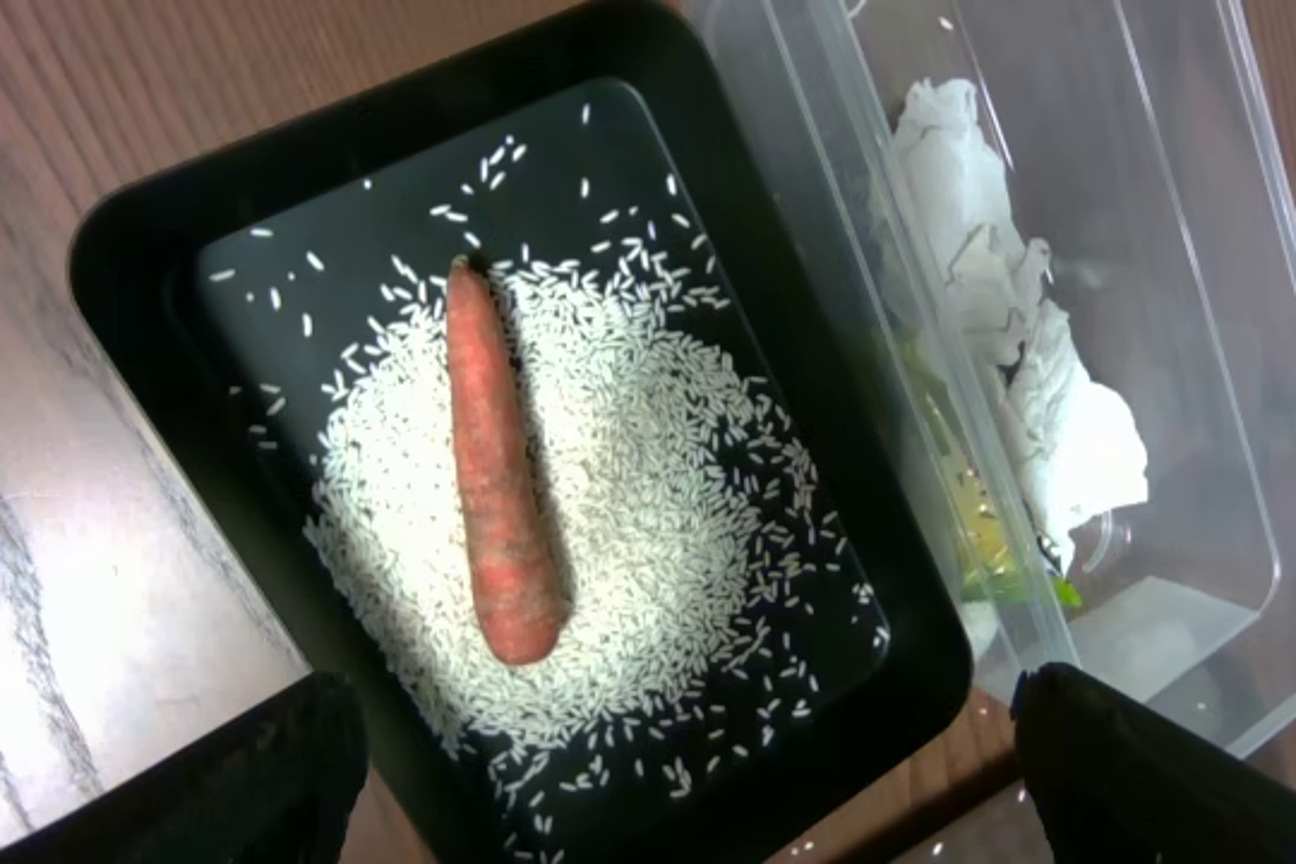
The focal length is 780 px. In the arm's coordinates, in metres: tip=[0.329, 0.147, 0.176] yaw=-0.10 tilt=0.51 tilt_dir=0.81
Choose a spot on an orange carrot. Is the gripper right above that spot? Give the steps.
Orange carrot: pixel (517, 596)
Where the gripper would land: (515, 510)
Gap right in the picture ≈ 0.001 m
Gap up in the picture ≈ -0.028 m
Picture right, in the arm's axes = (cos(yaw), sin(yaw)) = (cos(-0.10), sin(-0.10)) = (0.995, -0.100)
Picture up, in the arm's axes = (-sin(yaw), cos(yaw)) = (0.100, 0.995)
Move = gap right * picture right + gap up * picture up = 0.001 * (0.995, -0.100) + (-0.028) * (0.100, 0.995) = (-0.002, -0.028) m
New position = tip + move = (0.329, 0.147) + (-0.002, -0.028) = (0.327, 0.119) m
Distance to move = sqrt((-0.002)^2 + (-0.028)^2) = 0.028 m
Lined up (within 0.02 m)? 0.028 >= 0.02, so no
